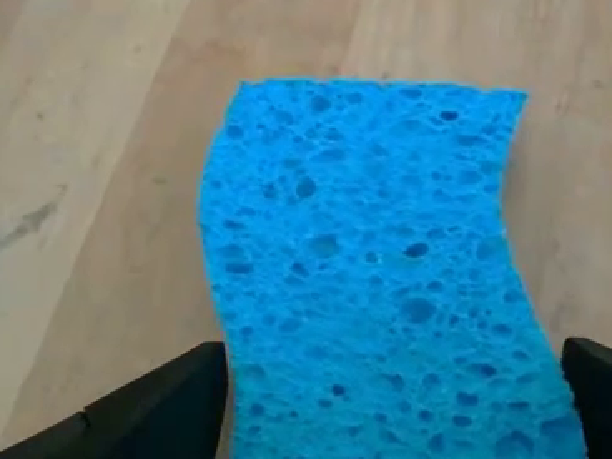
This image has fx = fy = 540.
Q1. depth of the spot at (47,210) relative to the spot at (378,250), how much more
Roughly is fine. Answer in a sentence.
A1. With the spot at (378,250) set to zero depth, the spot at (47,210) sits at 3 centimeters.

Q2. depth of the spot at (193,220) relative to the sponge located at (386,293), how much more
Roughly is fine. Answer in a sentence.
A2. With the sponge located at (386,293) set to zero depth, the spot at (193,220) sits at 3 centimeters.

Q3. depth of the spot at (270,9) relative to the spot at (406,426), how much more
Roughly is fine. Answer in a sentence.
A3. With the spot at (406,426) set to zero depth, the spot at (270,9) sits at 6 centimeters.

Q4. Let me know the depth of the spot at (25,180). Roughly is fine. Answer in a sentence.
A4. Relative to the camera, the spot at (25,180) sits at a depth of 14 centimeters.

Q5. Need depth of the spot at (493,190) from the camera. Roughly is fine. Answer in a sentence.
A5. The distance from the camera to the spot at (493,190) comes out to 11 centimeters.

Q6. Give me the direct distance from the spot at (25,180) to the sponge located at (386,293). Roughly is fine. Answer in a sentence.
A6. The estimated distance from the sponge located at (386,293) to the spot at (25,180) is 10 centimeters.

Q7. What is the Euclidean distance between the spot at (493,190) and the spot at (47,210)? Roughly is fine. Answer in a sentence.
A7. The distance of the spot at (493,190) from the spot at (47,210) is about 11 centimeters.

